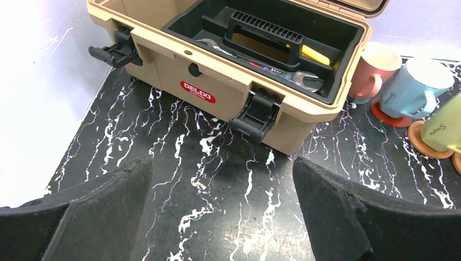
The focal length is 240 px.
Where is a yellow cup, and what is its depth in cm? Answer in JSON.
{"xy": [441, 130], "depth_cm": 42.9}
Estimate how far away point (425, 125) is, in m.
0.460
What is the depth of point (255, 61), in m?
0.401
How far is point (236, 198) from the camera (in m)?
0.407
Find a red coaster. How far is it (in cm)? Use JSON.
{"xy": [399, 122], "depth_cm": 50.7}
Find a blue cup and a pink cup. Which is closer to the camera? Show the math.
Blue cup: at (423, 79), depth ≈ 42.4 cm
Pink cup: at (380, 62), depth ≈ 46.7 cm
Depths: 42.4 < 46.7
Answer: blue cup
